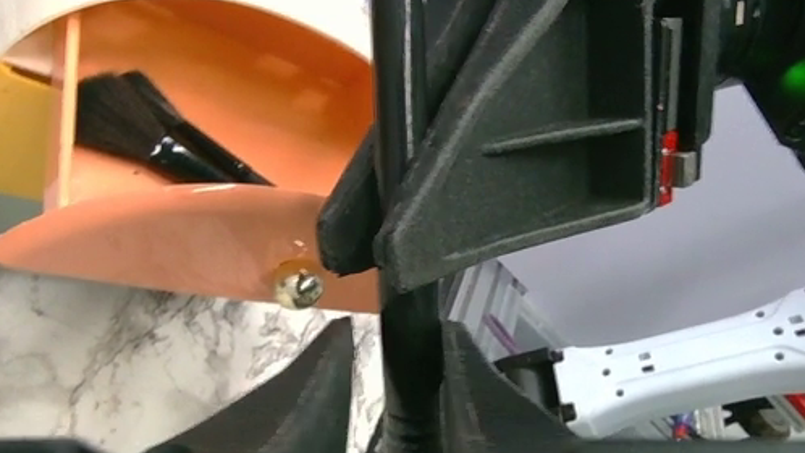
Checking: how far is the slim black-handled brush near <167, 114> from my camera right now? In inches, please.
Approx. 11.4 in.
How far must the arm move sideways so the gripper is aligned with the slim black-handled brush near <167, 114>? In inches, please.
Left by 4.4 in.
